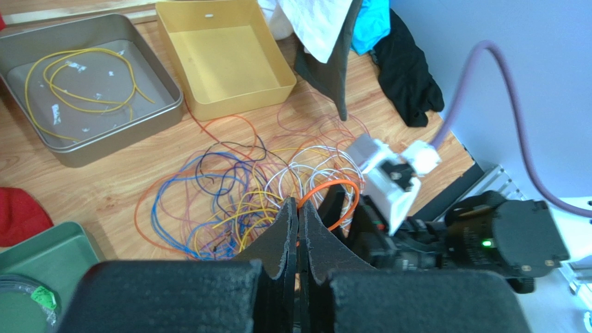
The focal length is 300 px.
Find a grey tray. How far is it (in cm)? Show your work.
Pixel: (163, 114)
Endpoints: (63, 23), (120, 149)
Size in the image = sqrt((120 - 63)^2 + (149 - 23)^2) = 138 px
True size: about 20.1 cm
Distance from the camera = focal length * true size / size in the image = 300 * 20.1 / 138 = 43.7 cm
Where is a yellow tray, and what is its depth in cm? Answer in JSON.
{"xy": [222, 56], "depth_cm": 56.9}
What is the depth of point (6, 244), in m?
0.355
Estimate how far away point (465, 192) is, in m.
0.669
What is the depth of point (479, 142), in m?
0.734
